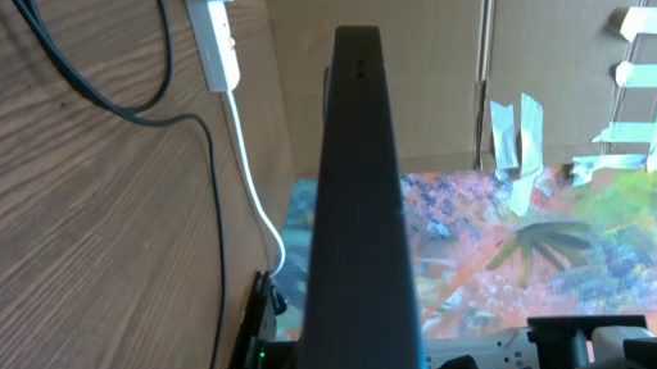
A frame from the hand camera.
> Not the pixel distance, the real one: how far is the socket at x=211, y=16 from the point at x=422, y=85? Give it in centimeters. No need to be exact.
56
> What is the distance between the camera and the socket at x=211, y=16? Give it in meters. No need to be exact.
0.46
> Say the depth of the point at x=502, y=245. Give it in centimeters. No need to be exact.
113
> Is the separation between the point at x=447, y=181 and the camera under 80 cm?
no
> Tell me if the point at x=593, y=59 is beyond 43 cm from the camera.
yes
